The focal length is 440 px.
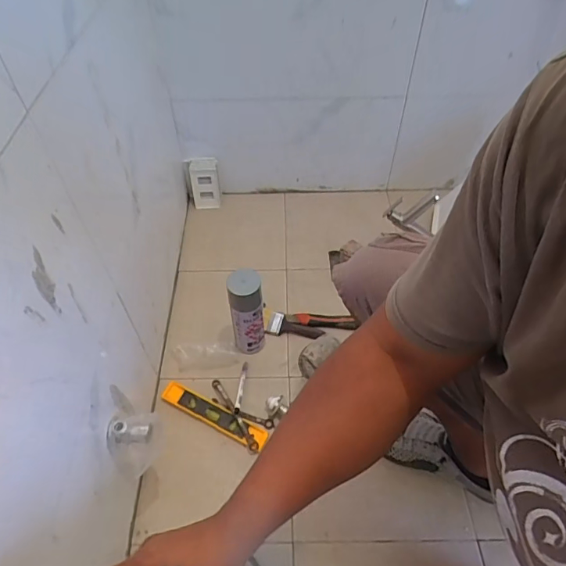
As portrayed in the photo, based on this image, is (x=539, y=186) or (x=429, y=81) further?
(x=429, y=81)

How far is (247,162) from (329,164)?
0.23m

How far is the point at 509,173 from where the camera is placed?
0.26m

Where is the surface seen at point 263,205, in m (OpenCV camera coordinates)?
(-0.059, -0.230, 1.290)

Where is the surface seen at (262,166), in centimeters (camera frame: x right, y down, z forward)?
(-5.8, -32.6, 122.6)

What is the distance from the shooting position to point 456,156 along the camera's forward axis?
1217 mm

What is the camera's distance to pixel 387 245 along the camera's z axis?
22.46 inches

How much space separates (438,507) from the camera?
74.3 centimetres

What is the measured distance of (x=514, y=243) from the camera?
0.26 m

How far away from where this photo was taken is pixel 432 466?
737 mm

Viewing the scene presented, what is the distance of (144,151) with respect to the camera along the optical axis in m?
1.18

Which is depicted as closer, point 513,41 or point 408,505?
point 408,505

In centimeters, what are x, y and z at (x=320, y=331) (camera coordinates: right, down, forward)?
(8.3, 10.5, 95.7)

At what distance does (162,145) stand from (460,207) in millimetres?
1028

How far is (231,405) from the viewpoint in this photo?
844 millimetres

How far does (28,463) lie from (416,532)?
1.970 feet

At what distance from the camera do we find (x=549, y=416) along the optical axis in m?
0.28

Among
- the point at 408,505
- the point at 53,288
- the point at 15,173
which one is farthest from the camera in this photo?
the point at 408,505

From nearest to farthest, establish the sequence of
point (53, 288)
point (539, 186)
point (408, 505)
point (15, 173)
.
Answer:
1. point (539, 186)
2. point (15, 173)
3. point (53, 288)
4. point (408, 505)

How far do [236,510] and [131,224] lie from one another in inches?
21.23

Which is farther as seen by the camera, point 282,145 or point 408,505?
point 282,145

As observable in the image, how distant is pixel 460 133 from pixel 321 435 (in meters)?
1.05

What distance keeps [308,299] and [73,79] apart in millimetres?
707
